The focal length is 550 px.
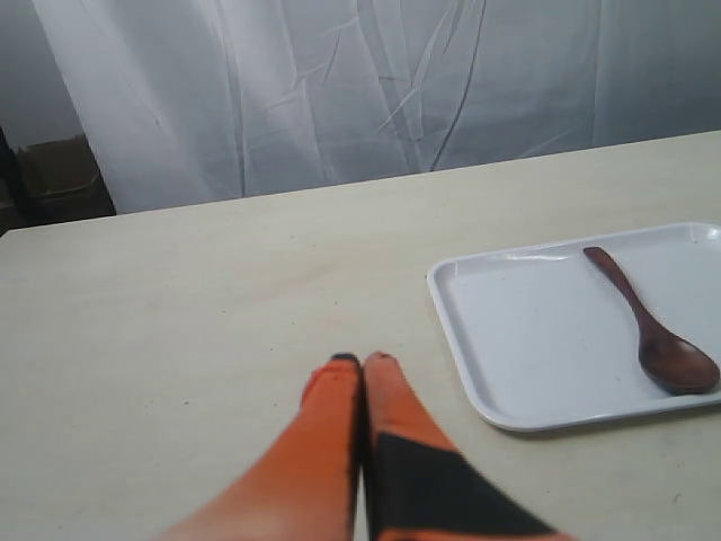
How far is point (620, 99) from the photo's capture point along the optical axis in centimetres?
79.3

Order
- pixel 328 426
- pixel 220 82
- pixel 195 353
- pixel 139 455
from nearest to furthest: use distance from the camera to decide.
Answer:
pixel 328 426 → pixel 139 455 → pixel 195 353 → pixel 220 82

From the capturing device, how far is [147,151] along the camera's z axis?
0.814 metres

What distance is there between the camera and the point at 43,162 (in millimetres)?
882

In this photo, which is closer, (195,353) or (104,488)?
(104,488)

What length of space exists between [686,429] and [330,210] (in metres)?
0.423

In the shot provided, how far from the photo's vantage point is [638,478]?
304 mm

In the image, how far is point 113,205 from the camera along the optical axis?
2.844ft

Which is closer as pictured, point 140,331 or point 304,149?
point 140,331

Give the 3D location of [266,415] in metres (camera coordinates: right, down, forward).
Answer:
(-0.063, 0.117, 0.384)

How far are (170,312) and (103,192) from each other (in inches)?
17.35

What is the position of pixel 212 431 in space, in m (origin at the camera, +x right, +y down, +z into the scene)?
(-0.099, 0.126, 0.378)

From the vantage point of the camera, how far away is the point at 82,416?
0.410m

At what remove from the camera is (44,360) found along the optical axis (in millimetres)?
476

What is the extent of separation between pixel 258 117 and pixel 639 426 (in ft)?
2.057

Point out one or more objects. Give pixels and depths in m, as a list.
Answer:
- tray (528, 339): 0.411 m

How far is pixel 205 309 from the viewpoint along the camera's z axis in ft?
1.664

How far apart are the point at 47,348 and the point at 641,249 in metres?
0.525
